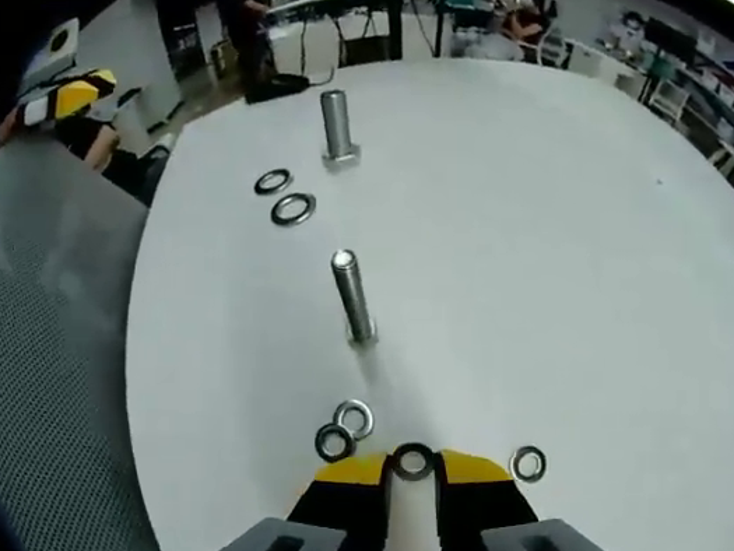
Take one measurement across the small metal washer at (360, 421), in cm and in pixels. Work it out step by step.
True size ≈ 1.9 cm
Edge pixels: (340, 405), (372, 431)
Size in pixels = √((372 − 340)² + (431 − 405)²) = 41 px
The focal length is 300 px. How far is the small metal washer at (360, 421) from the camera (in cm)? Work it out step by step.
Depth = focal length × true size / size in pixels = 300 × 1.9 / 41 = 13.9 cm
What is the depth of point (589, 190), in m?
0.217
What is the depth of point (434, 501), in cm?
11.5
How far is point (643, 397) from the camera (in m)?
0.132
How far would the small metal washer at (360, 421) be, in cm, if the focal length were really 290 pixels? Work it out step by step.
Depth = focal length × true size / size in pixels = 290 × 1.9 / 41 = 13.4 cm
